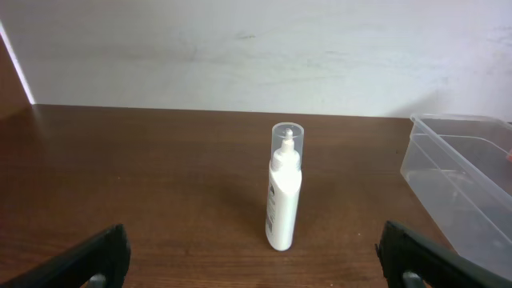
If you stood opposite the camera facing the lens, which side is the container at (456, 170) on, right or left? Format: JSON

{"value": "left"}

If the image is split into two equal columns numbered 0 and 1 from the right, which holds the container at (456, 170), column 1 or column 0? Format: JSON

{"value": "column 0"}

